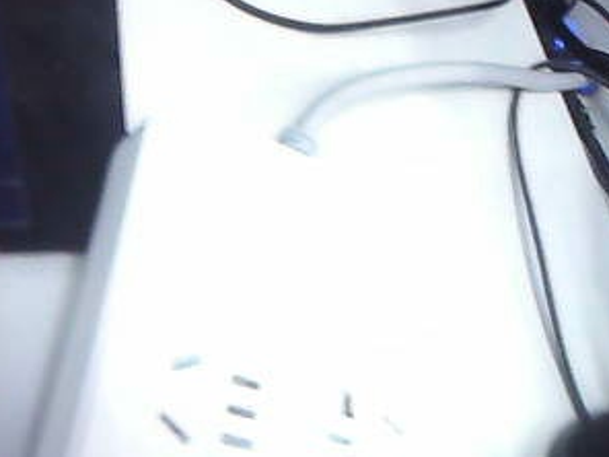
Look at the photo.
(1) Quick one: the spot at pixel x=529, y=75 or the spot at pixel x=247, y=64, which is farther out from the camera?
Solution: the spot at pixel x=529, y=75
(2) Distance of the spot at pixel x=381, y=350 from the lens? Roughly is fine. Don't use digits.
Solution: twenty-three centimetres
(3) Say the depth of the spot at pixel x=566, y=120. Roughly is fine. Don't use digits.
Solution: thirty-eight centimetres
(4) Checking: how far is the spot at pixel x=73, y=211 from my camera right now? Roughly is fine. Don't use digits.
Solution: twenty-three centimetres
(5) How far off is the spot at pixel x=441, y=441 from whoever took this picture? Roughly is fine. Don't use digits.
Solution: twenty-seven centimetres
